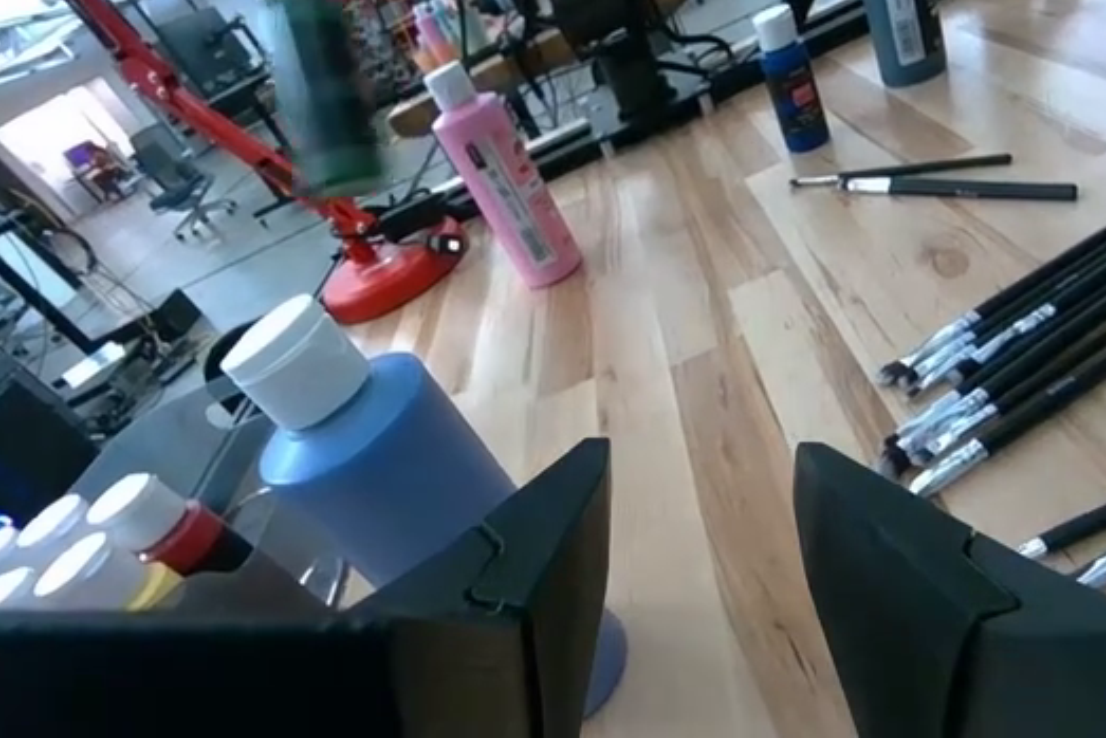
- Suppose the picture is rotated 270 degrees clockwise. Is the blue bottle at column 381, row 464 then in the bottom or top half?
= bottom
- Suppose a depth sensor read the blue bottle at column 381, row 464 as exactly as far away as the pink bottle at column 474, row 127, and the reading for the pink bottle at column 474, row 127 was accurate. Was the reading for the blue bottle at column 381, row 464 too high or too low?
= too high
